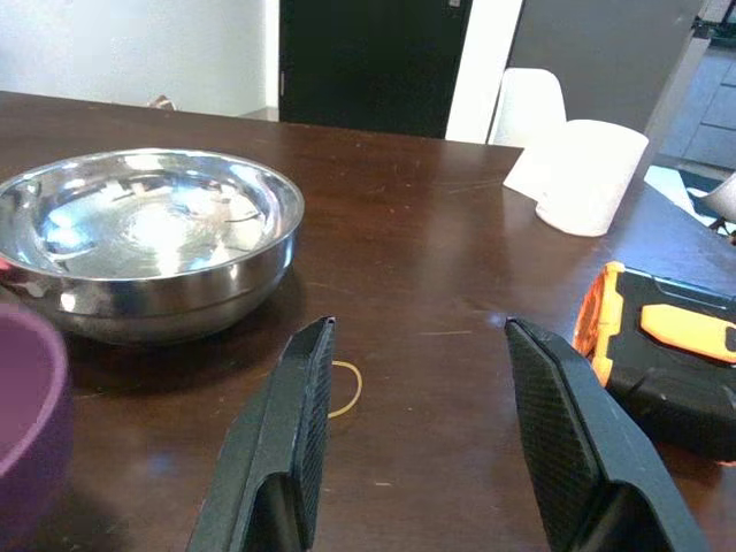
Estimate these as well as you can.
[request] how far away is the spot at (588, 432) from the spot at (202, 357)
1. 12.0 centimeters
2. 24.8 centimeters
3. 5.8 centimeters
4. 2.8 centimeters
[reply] 2.
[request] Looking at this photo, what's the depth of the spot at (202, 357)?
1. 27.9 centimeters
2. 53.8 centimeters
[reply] 1.
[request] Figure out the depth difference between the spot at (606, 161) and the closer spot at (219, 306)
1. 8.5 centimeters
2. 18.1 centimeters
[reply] 2.
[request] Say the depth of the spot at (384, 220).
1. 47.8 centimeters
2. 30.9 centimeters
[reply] 1.
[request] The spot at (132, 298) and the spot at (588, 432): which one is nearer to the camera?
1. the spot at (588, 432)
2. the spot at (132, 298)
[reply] 1.
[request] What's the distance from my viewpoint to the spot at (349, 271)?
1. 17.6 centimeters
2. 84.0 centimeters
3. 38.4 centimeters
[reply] 3.
